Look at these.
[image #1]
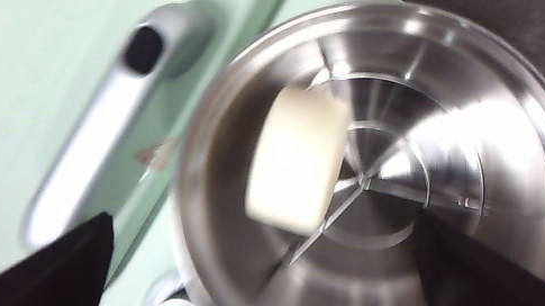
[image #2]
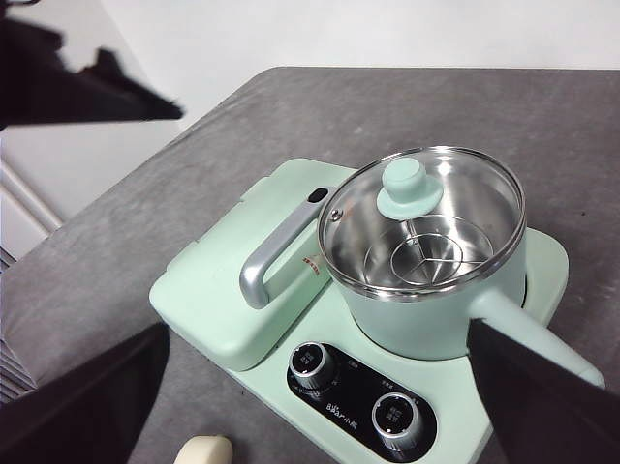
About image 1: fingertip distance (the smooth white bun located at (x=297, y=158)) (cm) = 8.1
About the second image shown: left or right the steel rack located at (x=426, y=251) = right
